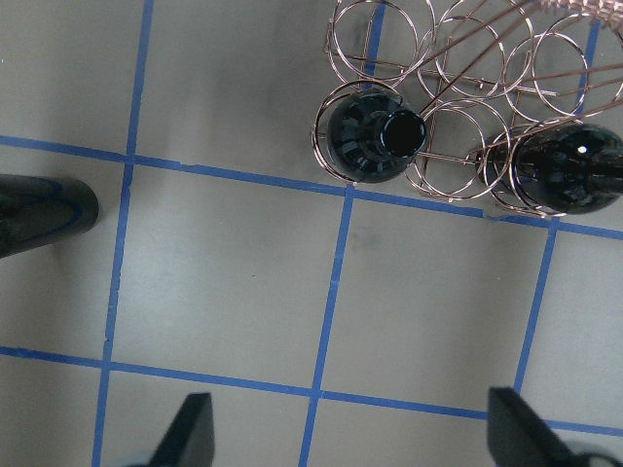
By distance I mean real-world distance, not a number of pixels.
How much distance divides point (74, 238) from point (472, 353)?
475mm

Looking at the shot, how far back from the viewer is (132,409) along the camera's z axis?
1.731 ft

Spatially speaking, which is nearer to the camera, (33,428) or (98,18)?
(98,18)

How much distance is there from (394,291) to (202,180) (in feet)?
0.821

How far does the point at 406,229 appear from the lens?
50.9 cm

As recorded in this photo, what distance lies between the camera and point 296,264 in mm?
511

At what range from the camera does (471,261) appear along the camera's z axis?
0.516m

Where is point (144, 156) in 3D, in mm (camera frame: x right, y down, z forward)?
(-189, -81, 492)

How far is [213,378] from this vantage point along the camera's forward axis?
526 mm

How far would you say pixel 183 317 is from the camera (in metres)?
0.515

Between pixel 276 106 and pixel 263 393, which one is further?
pixel 263 393

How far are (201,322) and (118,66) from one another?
0.965ft

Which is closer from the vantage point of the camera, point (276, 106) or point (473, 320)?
point (276, 106)

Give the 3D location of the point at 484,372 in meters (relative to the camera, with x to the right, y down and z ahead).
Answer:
(0.198, 0.168, 0.533)

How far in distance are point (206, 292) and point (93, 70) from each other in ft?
0.881

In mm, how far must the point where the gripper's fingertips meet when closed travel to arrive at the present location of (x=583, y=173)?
264

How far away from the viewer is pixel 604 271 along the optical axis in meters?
0.522

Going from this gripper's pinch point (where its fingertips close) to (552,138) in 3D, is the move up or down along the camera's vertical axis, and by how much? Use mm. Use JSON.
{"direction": "up", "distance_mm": 132}

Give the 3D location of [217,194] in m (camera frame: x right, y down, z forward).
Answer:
(-0.111, -0.040, 0.499)

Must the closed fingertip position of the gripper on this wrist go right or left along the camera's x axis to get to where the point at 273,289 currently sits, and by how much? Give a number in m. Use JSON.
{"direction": "left", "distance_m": 0.061}

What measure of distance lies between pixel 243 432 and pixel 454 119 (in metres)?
0.436

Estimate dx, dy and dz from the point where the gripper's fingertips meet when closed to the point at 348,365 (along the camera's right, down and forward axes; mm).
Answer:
(26, 98, 368)

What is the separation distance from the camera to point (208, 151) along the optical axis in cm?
49.3

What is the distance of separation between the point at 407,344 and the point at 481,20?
1.211ft

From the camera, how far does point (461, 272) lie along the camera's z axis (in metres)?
0.518
